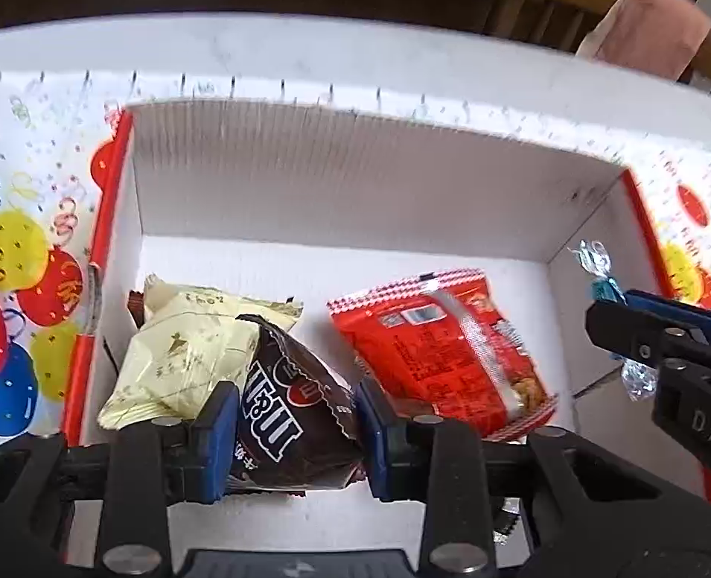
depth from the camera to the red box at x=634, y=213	28.7 cm
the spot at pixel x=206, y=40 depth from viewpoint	41.7 cm
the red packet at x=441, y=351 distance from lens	27.6 cm
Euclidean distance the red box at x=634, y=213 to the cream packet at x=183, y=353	24.9 cm
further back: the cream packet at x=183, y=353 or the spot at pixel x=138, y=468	the cream packet at x=183, y=353
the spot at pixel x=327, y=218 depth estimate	32.0 cm
